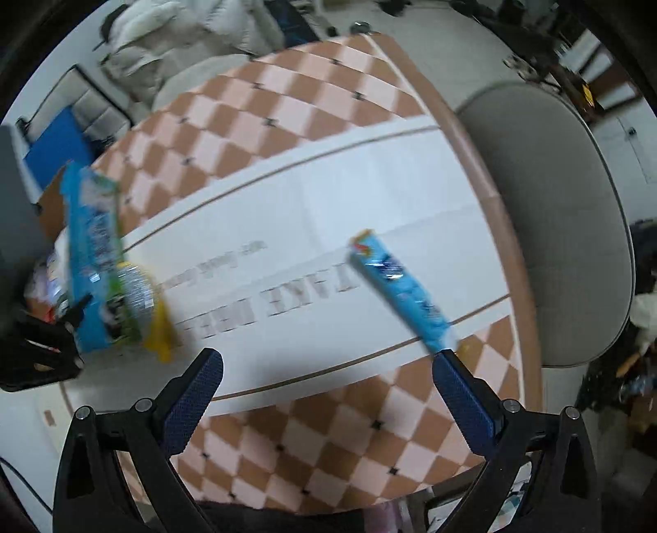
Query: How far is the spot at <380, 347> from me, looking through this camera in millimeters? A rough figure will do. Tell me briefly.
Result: It's 242 mm away.
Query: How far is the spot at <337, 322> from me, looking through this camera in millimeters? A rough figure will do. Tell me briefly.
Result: It's 247 mm away.
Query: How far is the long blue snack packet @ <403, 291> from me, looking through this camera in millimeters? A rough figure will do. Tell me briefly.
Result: It's 220 mm away.
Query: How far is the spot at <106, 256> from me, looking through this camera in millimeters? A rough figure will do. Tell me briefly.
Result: It's 228 mm away.
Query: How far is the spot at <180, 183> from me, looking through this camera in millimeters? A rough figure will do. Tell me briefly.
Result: It's 268 mm away.
